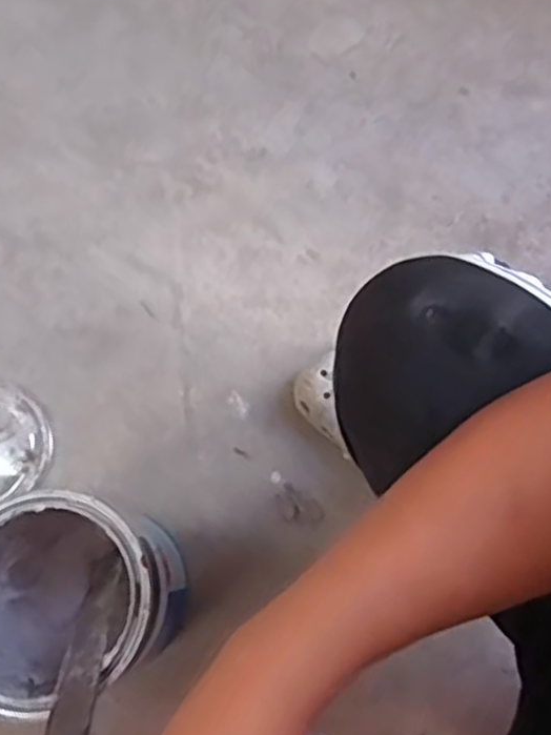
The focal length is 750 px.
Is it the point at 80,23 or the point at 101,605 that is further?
the point at 80,23

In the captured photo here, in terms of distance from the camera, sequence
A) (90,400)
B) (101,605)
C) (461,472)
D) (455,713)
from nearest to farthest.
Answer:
(461,472) < (101,605) < (455,713) < (90,400)

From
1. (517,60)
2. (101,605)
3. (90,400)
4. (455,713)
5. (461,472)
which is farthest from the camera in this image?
(517,60)

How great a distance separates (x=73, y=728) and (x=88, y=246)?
53.4cm

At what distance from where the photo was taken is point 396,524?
0.302 metres

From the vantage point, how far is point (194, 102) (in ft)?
3.015

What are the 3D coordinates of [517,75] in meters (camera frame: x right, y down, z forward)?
(0.312, -0.377, 0.929)

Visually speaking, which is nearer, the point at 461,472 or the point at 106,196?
the point at 461,472

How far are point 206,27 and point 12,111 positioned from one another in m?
0.268

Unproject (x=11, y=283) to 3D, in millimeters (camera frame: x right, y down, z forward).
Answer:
(-301, -97, 863)

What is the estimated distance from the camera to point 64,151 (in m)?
0.915

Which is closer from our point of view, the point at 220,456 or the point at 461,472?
the point at 461,472

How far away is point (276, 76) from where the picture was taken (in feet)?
3.044

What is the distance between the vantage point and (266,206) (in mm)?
888

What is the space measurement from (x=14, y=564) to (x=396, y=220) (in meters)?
0.550

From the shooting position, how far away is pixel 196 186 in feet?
2.941

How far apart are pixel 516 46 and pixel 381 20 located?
0.180 metres

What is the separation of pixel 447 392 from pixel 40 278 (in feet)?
2.054

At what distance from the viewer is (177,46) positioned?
93.9cm

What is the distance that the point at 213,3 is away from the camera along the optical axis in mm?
953

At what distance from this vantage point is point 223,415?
0.822 m

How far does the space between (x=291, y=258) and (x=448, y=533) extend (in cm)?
60.5

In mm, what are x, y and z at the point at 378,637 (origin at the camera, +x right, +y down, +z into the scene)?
(41, 106, 299)
